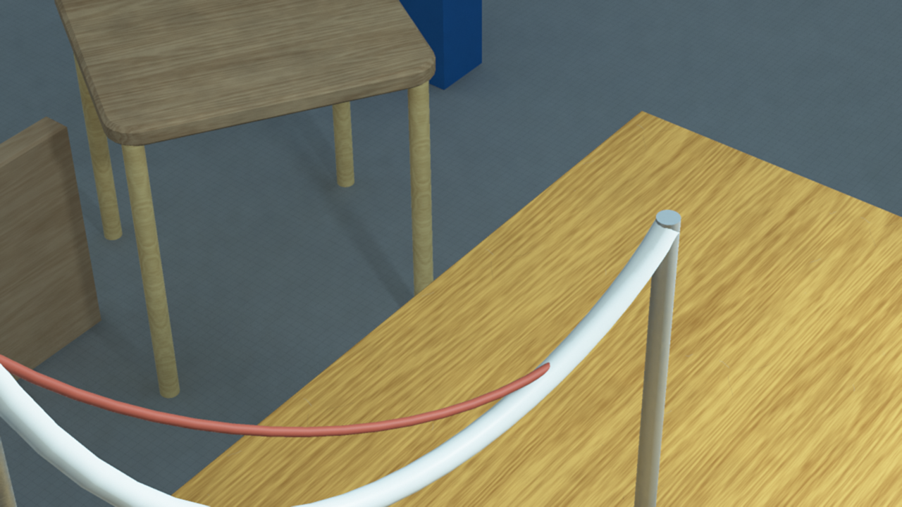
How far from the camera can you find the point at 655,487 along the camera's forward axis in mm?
1028

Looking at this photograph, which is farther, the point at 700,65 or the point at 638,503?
the point at 700,65

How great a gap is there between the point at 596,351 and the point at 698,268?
0.404ft

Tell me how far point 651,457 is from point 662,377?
2.39 inches

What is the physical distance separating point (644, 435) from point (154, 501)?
1.053ft

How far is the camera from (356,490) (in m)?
0.879

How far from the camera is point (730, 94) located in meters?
3.090

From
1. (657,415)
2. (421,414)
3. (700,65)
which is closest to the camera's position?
(421,414)

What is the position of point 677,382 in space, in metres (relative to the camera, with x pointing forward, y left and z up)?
(1.252, -0.157, -0.089)

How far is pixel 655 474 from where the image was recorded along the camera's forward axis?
1.020m

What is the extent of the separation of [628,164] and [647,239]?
1.787 feet

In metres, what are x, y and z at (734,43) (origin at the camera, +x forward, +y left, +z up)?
(3.216, -0.506, 0.376)

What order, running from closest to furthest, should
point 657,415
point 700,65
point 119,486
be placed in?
1. point 119,486
2. point 657,415
3. point 700,65

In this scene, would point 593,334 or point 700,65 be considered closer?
point 593,334

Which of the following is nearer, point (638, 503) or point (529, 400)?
point (529, 400)

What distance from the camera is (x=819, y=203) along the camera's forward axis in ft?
4.622

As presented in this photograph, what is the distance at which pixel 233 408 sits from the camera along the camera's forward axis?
8.205ft

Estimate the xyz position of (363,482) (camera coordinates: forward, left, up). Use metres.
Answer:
(1.181, 0.058, -0.150)

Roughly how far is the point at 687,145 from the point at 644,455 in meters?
0.509

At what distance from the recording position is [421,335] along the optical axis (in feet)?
4.242

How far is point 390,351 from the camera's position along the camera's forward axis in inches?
50.38

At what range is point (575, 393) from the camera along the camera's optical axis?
48.97 inches

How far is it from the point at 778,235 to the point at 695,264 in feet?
0.247
